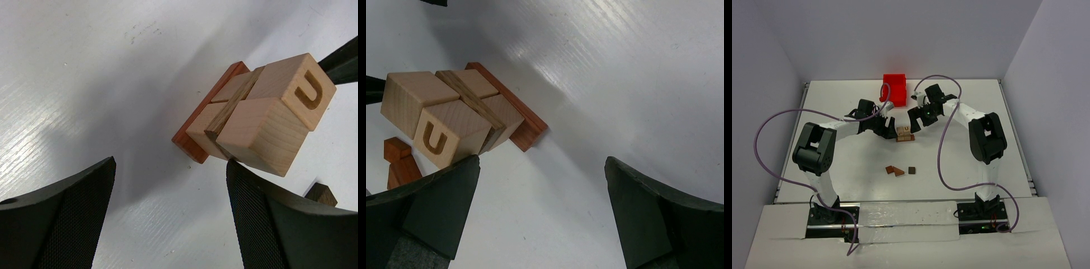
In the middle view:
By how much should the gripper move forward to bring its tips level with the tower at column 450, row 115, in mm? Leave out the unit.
9
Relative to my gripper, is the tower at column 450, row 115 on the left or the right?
left
